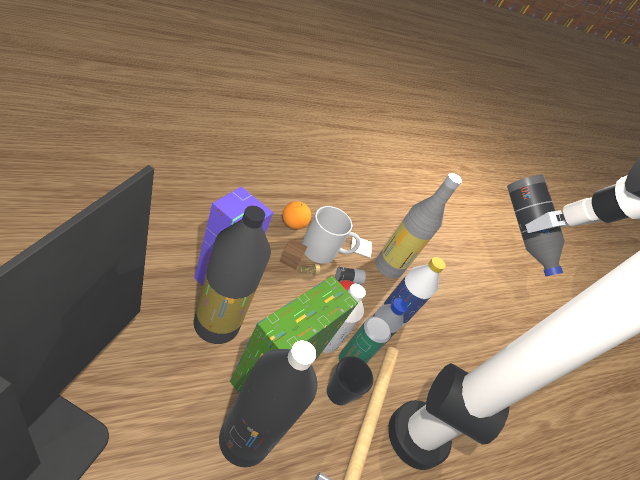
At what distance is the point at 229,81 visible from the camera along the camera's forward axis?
1403 mm

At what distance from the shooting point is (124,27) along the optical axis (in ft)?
4.58

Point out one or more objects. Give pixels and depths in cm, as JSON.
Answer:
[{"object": "mug", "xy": [325, 241], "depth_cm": 98.5}, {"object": "cup", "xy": [351, 379], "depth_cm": 84.6}]

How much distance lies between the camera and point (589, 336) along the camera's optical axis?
504 mm

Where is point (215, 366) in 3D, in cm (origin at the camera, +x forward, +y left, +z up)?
(79.7, 18.6, -22.5)

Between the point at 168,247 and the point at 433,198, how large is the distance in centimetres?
56.1

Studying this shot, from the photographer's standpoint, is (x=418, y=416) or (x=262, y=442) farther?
(x=418, y=416)

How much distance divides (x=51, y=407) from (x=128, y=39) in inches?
44.26

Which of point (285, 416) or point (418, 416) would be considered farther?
point (418, 416)

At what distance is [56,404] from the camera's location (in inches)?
26.23

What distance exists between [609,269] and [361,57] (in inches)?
47.87

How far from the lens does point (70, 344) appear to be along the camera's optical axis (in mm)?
560

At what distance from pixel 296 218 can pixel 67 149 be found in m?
0.54

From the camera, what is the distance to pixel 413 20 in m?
2.38

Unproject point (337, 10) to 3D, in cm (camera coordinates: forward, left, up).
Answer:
(210.2, -8.2, 107.9)

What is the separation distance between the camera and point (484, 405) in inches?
25.67

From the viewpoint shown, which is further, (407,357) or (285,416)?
(407,357)

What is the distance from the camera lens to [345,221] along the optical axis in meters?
1.03
